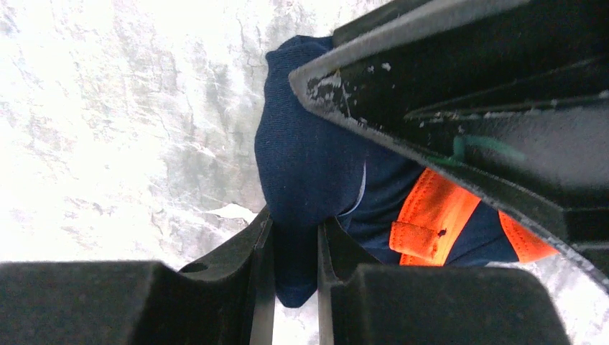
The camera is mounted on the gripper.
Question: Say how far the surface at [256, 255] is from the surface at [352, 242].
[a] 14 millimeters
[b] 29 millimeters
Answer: b

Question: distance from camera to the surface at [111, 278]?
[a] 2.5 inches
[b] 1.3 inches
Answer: b

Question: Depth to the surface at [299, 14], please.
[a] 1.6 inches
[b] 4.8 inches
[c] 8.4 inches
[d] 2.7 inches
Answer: b

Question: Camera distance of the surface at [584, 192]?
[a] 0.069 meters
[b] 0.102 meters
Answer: a

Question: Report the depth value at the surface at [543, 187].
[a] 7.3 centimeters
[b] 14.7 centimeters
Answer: a

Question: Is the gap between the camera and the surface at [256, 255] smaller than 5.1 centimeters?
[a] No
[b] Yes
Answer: a

